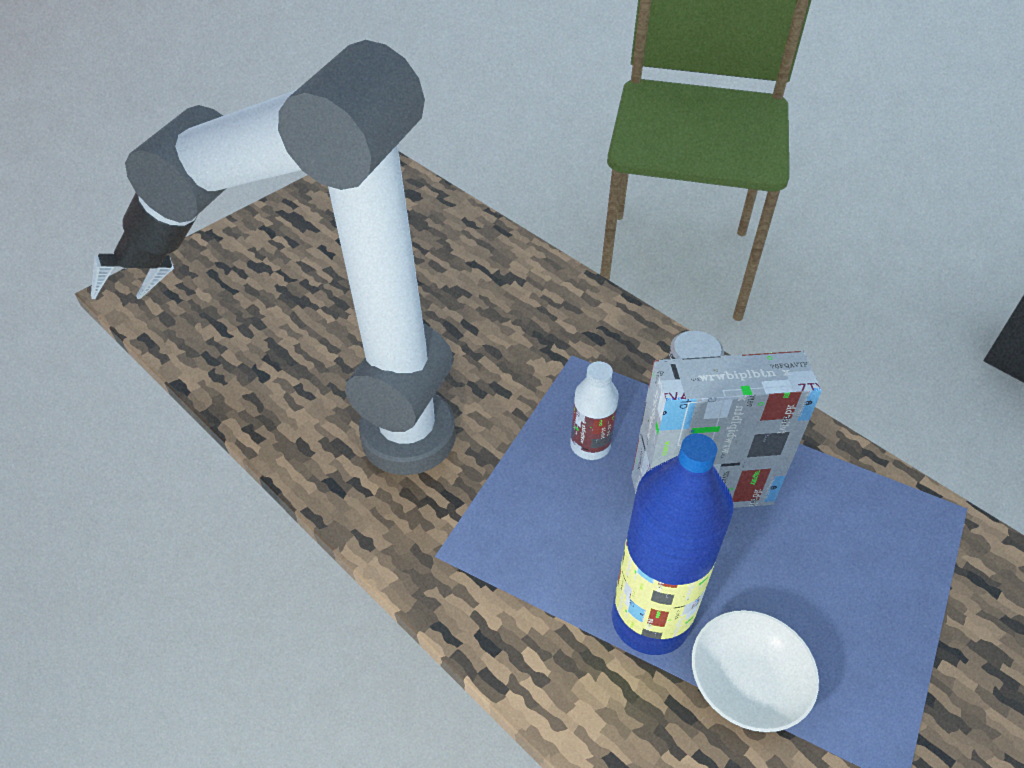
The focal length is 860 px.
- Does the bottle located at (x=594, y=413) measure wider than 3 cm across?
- yes
